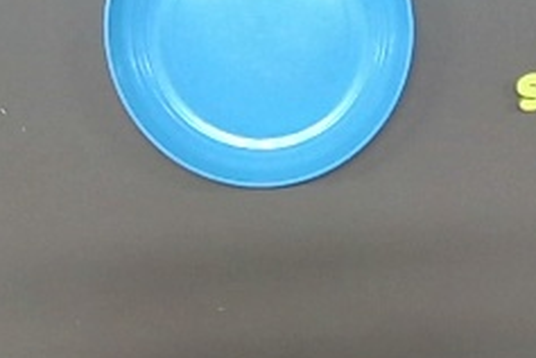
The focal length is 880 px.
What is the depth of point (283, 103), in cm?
58.6
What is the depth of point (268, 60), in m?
0.580
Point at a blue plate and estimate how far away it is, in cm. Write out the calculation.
Position in the image: (258, 12)
Edges: (107, 29), (412, 29)
Span in the image = 412 - 107 = 305 px
Physical span ≈ 19.6 cm
Distance from the camera = focal length * physical span / span in the image = 880 * 19.6 / 305 = 56.6 cm
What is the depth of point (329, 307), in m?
0.623
